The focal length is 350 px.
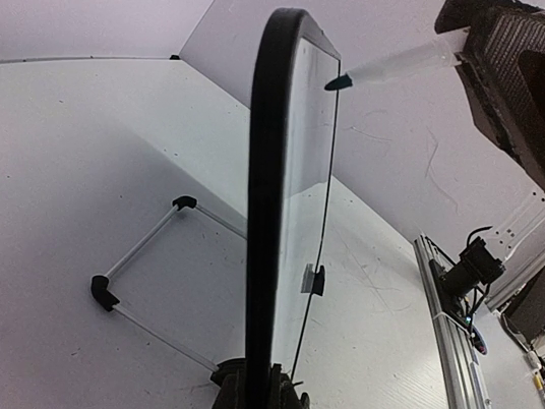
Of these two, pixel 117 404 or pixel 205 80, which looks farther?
pixel 205 80

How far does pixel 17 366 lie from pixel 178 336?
113 mm

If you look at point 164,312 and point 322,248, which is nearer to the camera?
point 164,312

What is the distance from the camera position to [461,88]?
665 millimetres

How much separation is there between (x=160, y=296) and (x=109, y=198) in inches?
4.08

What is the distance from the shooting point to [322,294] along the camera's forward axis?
1.239ft

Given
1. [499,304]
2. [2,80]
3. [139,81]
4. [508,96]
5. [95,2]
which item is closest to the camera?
[508,96]

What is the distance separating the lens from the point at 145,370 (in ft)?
0.613

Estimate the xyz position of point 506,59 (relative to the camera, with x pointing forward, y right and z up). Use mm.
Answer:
(77, 66, 41)

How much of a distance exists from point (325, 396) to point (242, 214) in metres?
0.223

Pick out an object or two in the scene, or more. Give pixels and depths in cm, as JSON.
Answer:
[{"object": "marker", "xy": [397, 66], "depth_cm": 8.4}]

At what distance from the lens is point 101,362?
17.1cm

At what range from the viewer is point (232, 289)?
0.969 ft

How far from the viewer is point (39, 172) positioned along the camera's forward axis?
246mm

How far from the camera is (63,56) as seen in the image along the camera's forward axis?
443 mm

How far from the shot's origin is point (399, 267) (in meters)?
0.603

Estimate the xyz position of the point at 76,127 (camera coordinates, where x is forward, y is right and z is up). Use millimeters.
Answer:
(324, -209, 83)

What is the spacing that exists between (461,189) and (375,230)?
10.35 inches
